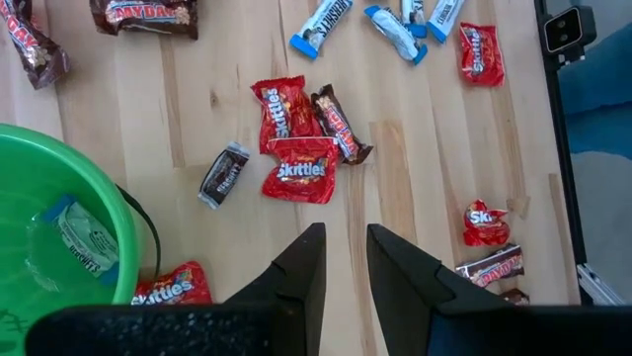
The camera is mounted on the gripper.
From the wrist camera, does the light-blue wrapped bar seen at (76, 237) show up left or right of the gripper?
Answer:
For the light-blue wrapped bar seen at (76, 237), it's left.
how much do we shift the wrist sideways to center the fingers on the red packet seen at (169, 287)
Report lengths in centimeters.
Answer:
Roughly 15.6cm to the left for the red packet seen at (169, 287).
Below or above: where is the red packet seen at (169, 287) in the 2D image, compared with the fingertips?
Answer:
The red packet seen at (169, 287) appears below the fingertips in the 2D image.
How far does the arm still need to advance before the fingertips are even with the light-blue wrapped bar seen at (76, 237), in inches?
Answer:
Around 5.9in to go.
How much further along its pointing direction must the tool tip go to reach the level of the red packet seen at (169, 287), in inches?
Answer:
Close to 6.2in.
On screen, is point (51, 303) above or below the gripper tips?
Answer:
Point (51, 303) appears below the gripper tips in the camera image.
